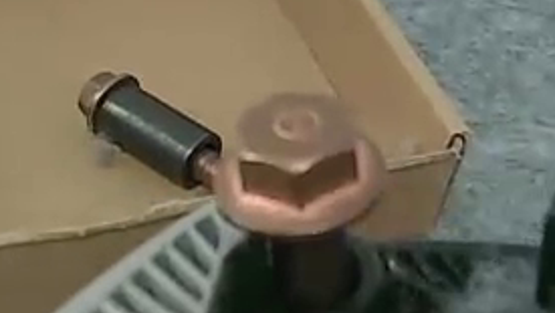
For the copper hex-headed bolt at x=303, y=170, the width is 19 millimetres.
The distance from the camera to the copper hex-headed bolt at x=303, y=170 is 111 millimetres.
